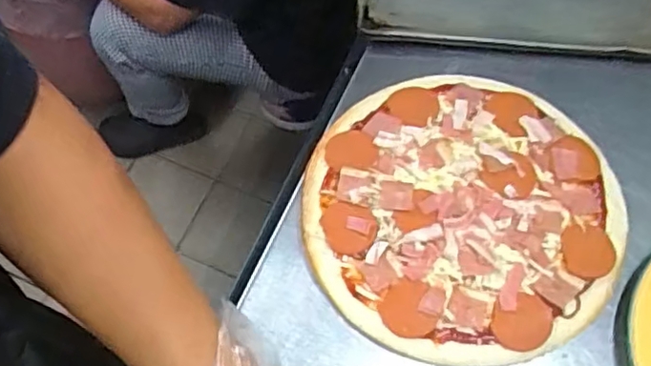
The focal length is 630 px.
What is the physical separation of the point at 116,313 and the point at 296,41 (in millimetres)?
964

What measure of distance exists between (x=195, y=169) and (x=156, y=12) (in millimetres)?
538

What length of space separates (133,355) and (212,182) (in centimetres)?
121.6

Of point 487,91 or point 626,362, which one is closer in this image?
point 626,362

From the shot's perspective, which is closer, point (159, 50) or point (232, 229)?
point (159, 50)

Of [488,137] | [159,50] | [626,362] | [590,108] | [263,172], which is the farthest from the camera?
[263,172]

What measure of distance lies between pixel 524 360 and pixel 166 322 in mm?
293

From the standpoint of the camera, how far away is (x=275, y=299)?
1.689ft

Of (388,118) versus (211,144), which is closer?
(388,118)

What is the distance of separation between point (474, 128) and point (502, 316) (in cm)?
17.0

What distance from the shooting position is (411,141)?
22.20 inches

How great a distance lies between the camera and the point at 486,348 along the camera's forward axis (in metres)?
0.49

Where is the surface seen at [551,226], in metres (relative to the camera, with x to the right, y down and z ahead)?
(0.185, 0.036, 0.535)

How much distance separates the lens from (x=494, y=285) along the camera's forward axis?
51.2 cm

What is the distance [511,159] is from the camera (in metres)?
0.56

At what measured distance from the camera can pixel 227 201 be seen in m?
1.55

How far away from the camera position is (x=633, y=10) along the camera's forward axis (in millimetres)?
696

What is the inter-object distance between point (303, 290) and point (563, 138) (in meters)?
0.27

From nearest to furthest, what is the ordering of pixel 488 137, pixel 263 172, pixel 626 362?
pixel 626 362 → pixel 488 137 → pixel 263 172

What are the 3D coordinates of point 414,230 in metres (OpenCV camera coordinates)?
(0.072, 0.039, 0.523)

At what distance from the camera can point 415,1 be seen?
2.228ft

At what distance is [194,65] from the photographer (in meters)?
1.21

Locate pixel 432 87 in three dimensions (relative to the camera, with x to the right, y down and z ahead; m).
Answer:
(0.101, -0.091, 0.614)
